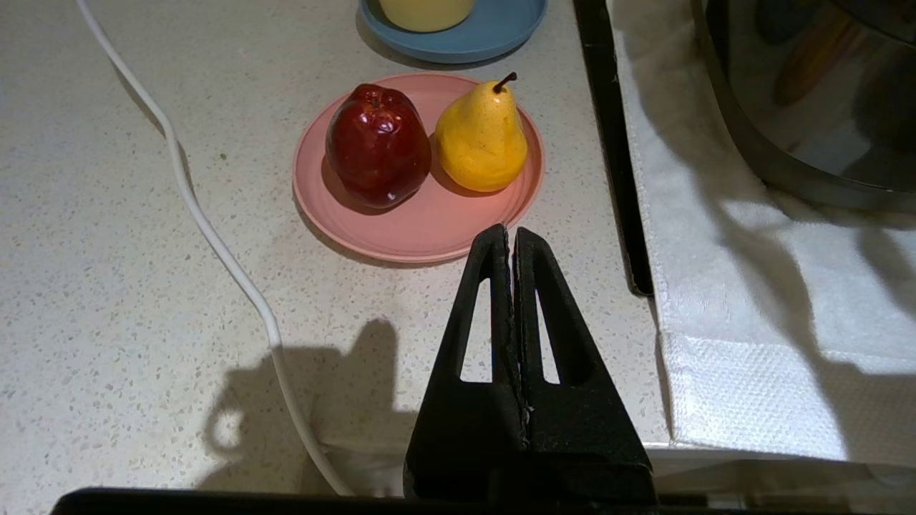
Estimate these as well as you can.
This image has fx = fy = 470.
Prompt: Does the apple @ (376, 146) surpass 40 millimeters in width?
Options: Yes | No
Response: Yes

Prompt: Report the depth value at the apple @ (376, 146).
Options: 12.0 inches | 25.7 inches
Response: 12.0 inches

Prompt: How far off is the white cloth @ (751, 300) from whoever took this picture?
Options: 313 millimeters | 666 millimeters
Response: 313 millimeters

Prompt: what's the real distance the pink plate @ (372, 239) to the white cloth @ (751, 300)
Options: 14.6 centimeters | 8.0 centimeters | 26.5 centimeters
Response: 26.5 centimeters

